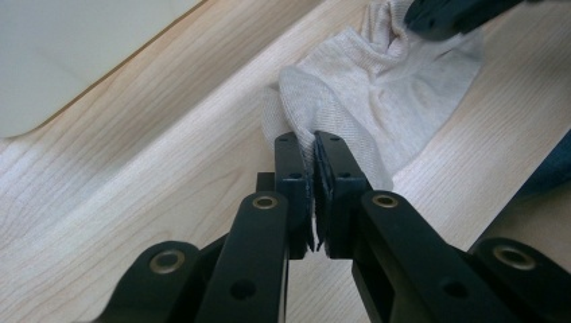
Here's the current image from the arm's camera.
Q1. Could you tell me how far apart the beige sock at pixel (x=383, y=88) and the wooden table at pixel (x=136, y=167) really are? Tell me briefly.
A1. Looks like 14.5 cm.

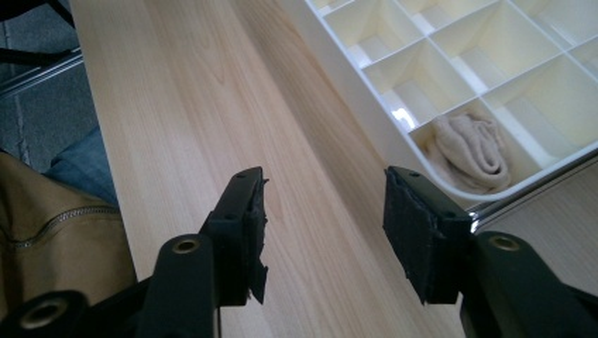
Q2. Could you tell me how far apart the spot at (x=58, y=127) and the spot at (x=566, y=266) really are? Tell me briefly.
A2. Looks like 150.8 cm.

